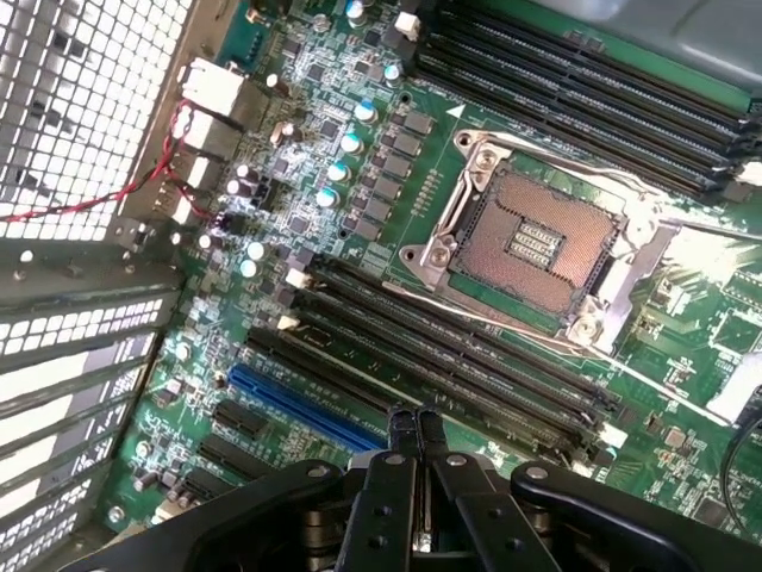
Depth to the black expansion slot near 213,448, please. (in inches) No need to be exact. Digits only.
9
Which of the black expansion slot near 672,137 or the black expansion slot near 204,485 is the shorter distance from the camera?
black expansion slot near 672,137
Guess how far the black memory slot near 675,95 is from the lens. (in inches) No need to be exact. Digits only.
7
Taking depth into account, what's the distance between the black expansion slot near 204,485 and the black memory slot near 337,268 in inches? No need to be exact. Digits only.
5
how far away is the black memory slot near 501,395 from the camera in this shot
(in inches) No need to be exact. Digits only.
8
